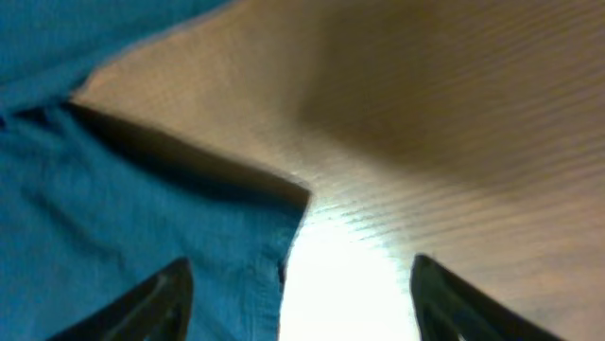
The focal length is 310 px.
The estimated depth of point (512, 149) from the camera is 13.6 centimetres.
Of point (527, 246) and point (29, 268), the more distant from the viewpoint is point (29, 268).
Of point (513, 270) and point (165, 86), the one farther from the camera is point (165, 86).
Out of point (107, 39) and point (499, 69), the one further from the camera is point (107, 39).
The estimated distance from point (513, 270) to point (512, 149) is 5.7 centimetres.
